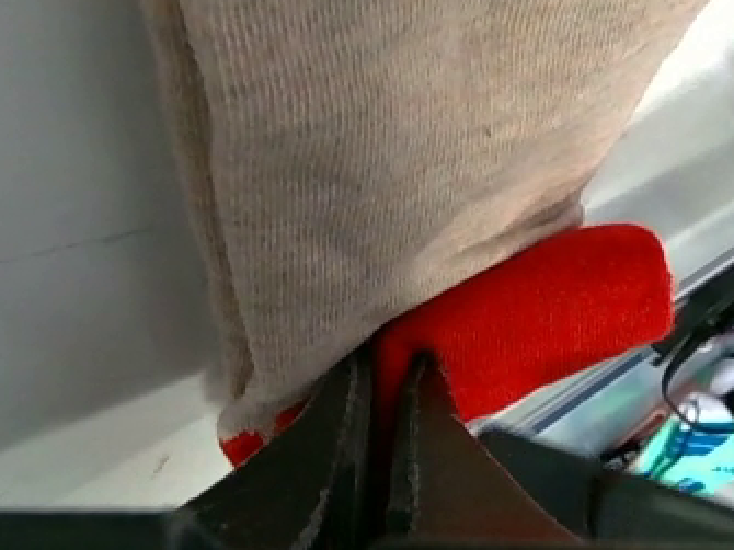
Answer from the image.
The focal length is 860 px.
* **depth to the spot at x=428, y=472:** 0.091 m
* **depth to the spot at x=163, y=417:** 0.143 m
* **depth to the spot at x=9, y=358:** 0.103 m
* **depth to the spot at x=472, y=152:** 0.106 m
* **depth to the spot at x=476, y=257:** 0.140 m
